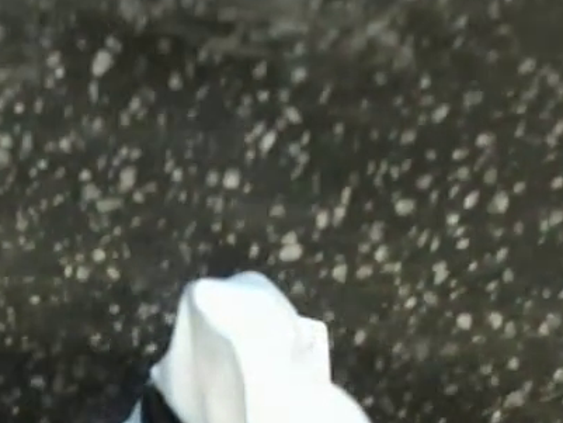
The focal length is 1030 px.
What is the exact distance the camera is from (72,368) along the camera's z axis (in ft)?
0.567

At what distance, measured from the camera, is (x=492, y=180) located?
0.167 metres

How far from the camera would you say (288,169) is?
163mm

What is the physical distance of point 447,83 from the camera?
16.1cm

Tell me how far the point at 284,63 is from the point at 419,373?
5.8 cm

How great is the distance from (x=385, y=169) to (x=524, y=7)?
0.094 feet

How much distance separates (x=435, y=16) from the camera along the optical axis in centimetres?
15.7

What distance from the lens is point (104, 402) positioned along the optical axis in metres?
0.176

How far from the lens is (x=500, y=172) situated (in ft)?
0.548

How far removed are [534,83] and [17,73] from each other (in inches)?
2.94

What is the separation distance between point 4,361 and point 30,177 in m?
0.035

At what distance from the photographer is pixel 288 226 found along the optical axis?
0.167 metres

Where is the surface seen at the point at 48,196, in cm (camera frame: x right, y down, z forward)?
(-3.6, -0.3, 16.0)

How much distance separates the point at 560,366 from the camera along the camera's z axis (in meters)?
0.182

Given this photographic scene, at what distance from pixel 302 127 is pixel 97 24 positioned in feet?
0.112

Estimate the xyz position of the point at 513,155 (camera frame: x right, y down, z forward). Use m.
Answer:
(0.033, -0.008, 0.166)

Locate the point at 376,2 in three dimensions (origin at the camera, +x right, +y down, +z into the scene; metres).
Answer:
(0.012, -0.029, 0.155)
